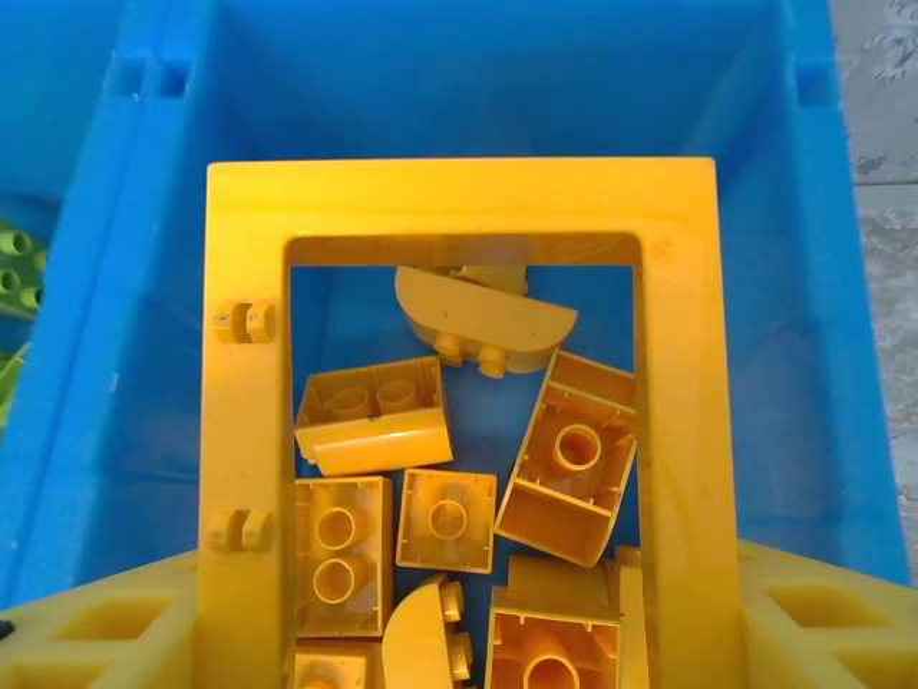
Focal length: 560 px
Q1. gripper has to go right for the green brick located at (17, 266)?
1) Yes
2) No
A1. 2

